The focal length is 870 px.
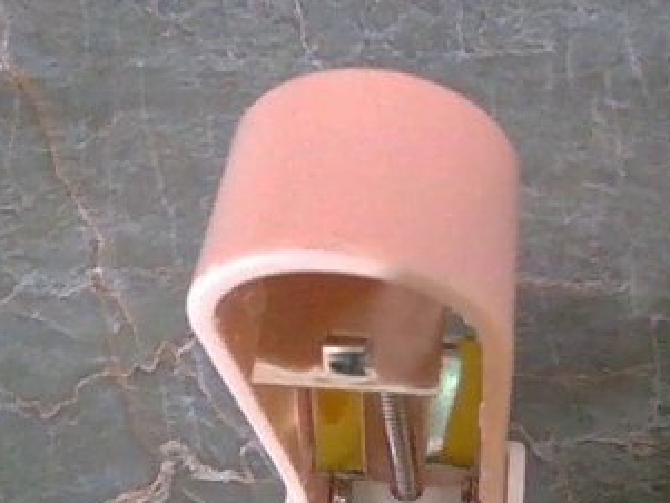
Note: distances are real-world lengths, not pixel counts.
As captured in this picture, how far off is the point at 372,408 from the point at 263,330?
0.025m

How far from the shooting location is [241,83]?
13.0 centimetres

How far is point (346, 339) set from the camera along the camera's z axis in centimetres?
6.4

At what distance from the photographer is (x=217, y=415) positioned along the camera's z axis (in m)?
0.126

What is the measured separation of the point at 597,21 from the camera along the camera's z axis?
120 millimetres

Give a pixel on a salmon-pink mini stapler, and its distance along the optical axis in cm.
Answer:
[359,212], 5.3 cm

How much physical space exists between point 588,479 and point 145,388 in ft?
0.212

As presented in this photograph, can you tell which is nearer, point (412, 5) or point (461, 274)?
point (461, 274)

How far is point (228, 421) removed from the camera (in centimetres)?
12.5

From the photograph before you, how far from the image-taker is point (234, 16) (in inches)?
5.14

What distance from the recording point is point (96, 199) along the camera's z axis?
13.2 cm

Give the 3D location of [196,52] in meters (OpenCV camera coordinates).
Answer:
(-0.020, -0.029, 0.131)

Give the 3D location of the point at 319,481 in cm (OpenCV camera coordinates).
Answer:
(-0.2, 2.5, 9.2)

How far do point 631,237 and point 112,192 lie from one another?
7.5 cm

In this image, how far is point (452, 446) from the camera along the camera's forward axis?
9.1 cm

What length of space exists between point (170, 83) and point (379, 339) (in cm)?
7.8

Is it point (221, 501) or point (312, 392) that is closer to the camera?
point (312, 392)

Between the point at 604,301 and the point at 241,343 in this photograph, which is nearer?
the point at 241,343
